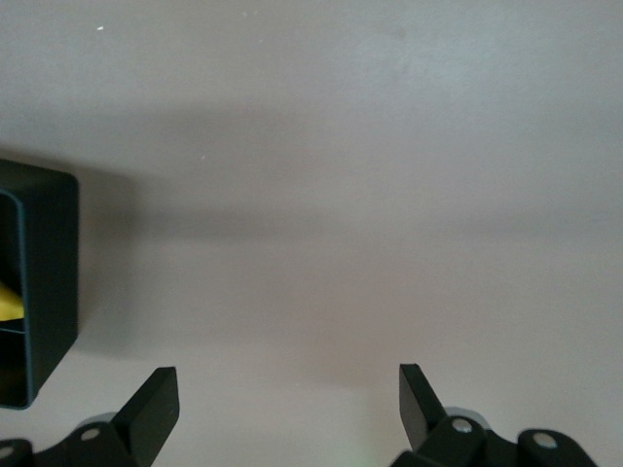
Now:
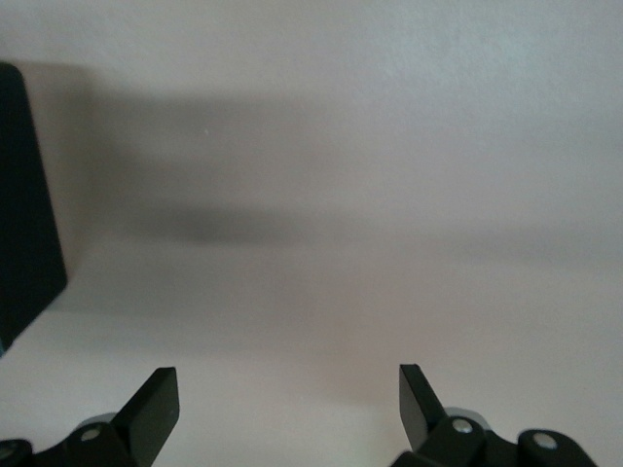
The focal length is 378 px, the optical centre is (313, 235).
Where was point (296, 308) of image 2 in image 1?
[292, 307]
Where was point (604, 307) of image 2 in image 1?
[554, 290]
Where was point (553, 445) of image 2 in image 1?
on the gripper
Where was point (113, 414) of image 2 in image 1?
on the gripper
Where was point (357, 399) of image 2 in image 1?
[351, 384]
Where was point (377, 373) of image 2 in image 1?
[366, 360]
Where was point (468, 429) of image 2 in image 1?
on the gripper
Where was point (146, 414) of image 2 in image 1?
on the gripper
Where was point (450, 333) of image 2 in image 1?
[426, 320]
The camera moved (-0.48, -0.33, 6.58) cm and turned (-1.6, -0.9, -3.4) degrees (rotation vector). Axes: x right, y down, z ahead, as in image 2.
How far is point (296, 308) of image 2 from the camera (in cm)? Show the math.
In image 1: (292, 307)
Lens distortion: small
With the camera's turn undone = (292, 307) rotated by (1.6, 0.9, 3.4) degrees = (294, 295)
Disparity in y = 295 - 308 = -13 px
Pixels from centre = 295 - 235 = 60 px
Depth = (focal length * move down - pixels from centre * move ahead) / disparity = (378 * (-0.33) - 60 * 6.58) / (-13) = (-124.74 - 394.8) / (-13) = -519.54 / (-13) = 40.0 cm
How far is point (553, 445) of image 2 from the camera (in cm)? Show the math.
In image 1: it moves with the camera, so can't triangulate
Depth ~ 9.2 cm
